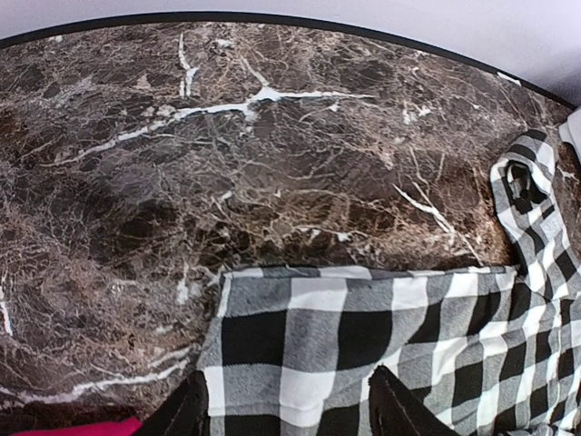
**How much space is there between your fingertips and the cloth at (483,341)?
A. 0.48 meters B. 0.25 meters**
B.

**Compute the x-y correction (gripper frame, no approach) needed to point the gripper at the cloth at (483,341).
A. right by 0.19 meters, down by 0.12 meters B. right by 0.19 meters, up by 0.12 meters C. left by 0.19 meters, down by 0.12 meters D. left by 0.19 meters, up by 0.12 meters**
A.

